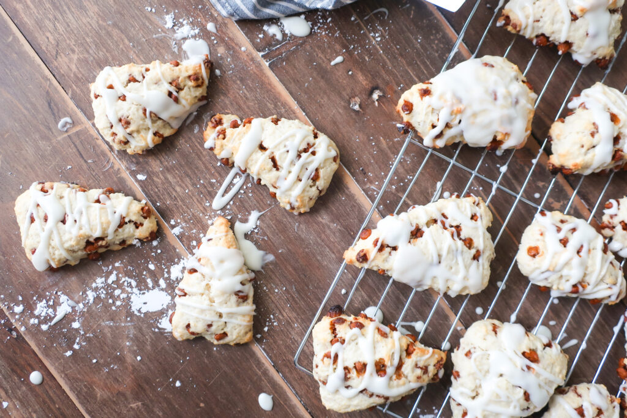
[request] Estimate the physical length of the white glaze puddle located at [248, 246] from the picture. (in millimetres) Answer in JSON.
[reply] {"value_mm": 39}
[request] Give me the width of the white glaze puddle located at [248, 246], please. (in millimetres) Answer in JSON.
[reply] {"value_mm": 22}
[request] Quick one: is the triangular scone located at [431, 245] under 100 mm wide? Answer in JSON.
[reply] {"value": true}
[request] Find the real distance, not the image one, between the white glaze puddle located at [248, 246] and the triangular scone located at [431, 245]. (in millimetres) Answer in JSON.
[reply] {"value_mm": 120}
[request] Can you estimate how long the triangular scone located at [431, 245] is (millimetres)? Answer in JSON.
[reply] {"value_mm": 91}
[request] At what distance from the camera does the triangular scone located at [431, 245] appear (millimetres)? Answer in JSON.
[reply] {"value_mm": 338}
